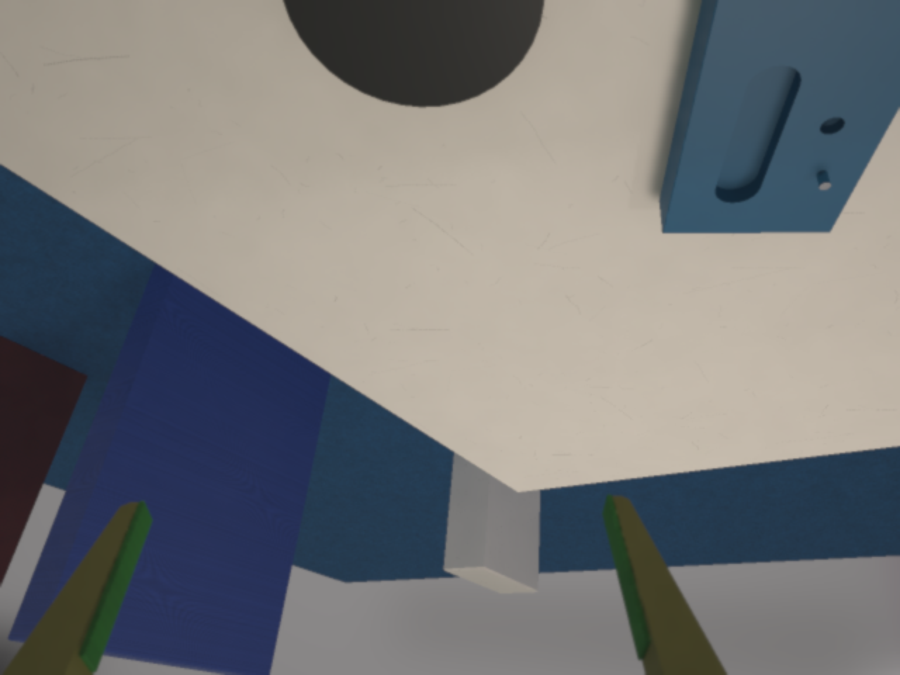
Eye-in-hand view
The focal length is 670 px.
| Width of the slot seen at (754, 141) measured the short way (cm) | 2 |
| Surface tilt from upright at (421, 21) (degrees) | 90 |
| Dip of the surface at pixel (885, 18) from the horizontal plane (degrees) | 0 |
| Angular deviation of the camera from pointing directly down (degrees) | 59 |
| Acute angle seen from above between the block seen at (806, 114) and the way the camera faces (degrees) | 10 |
